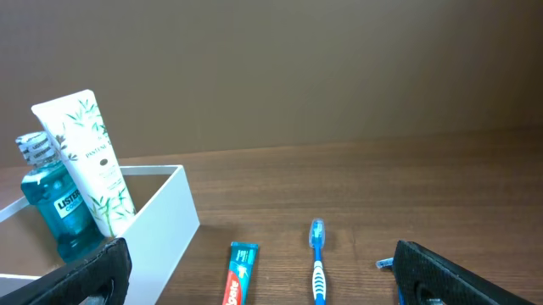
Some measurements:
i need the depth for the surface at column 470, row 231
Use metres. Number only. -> 0.334
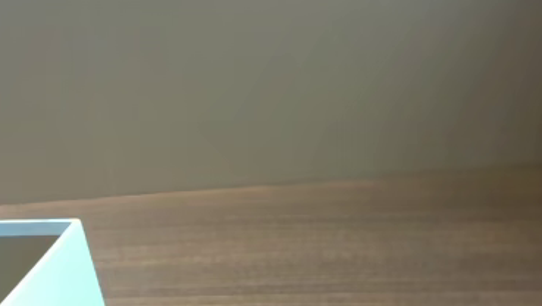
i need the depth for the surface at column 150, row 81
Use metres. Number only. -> 0.575
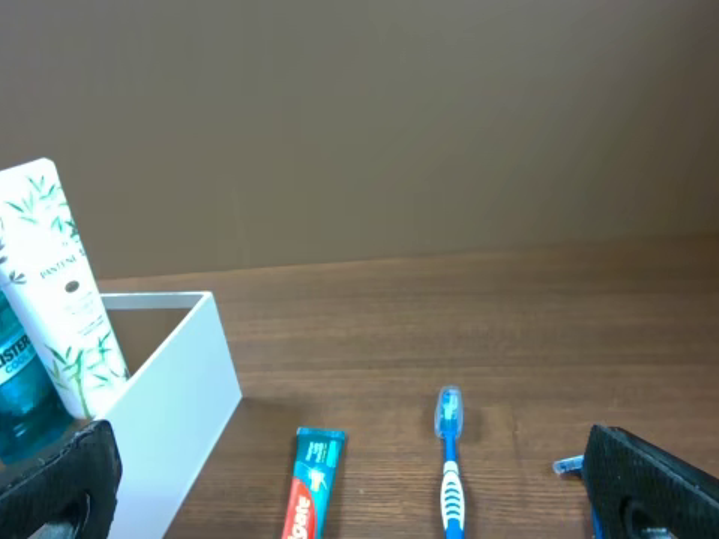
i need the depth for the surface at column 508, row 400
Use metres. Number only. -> 0.367
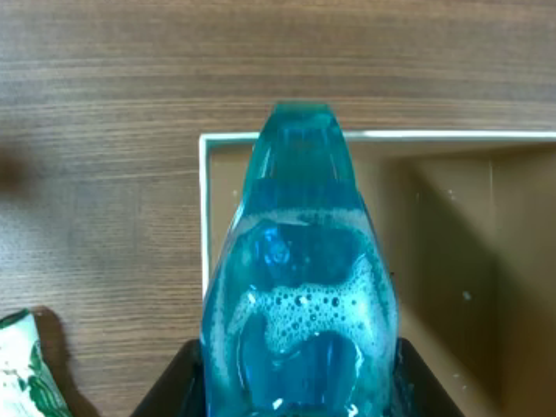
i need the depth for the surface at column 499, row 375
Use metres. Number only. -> 0.320
